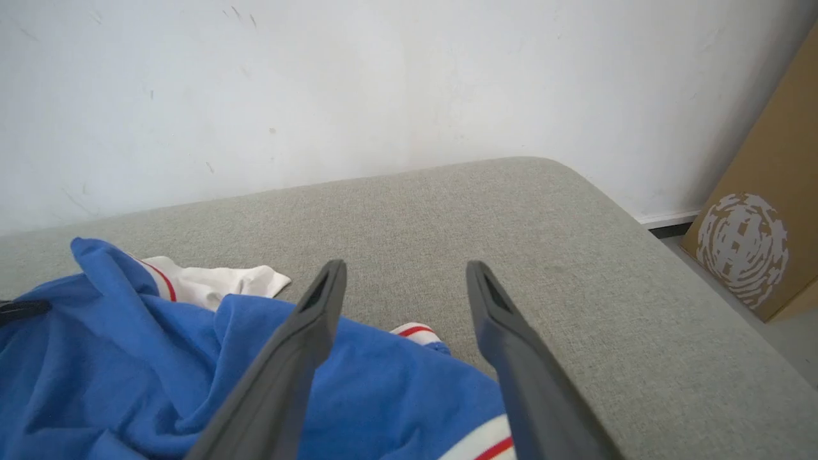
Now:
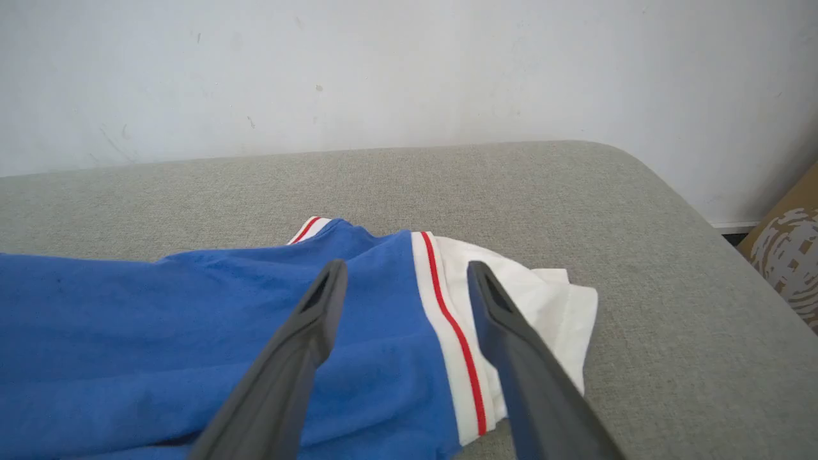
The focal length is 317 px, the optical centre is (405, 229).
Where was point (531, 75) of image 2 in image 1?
[467, 102]
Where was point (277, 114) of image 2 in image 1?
[234, 157]
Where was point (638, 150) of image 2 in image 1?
[577, 158]
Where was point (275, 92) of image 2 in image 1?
[231, 138]
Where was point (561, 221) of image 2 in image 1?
[496, 233]
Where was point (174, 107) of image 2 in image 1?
[133, 160]
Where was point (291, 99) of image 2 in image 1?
[247, 143]
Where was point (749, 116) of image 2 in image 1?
[671, 117]
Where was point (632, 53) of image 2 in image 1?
[554, 75]
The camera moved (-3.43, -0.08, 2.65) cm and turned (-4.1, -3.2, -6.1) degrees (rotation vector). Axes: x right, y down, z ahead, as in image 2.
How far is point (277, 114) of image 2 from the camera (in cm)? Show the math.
Match in image 1: (234, 157)
Lens distortion: small
With the camera's turn undone = (234, 157) rotated by (4.1, 3.2, 6.1) degrees = (263, 118)
Parallax in x = 263 - 277 = -14 px
Pixels from centre = 263 - 405 = -142 px
Depth = (focal length * move right - pixels from centre * move ahead) / parallax = (317 * (-3.43) - (-142) * 2.65) / (-14) = (-1087.31 - (-376.3)) / (-14) = -711.01 / (-14) = 50.8 cm
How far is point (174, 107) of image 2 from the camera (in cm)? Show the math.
Match in image 1: (133, 160)
Lens distortion: small
With the camera's turn undone = (133, 160) rotated by (4.1, 3.2, 6.1) degrees = (167, 112)
Parallax in x = 167 - 174 = -7 px, too small to triangulate
Depth ≈ 49.6 cm
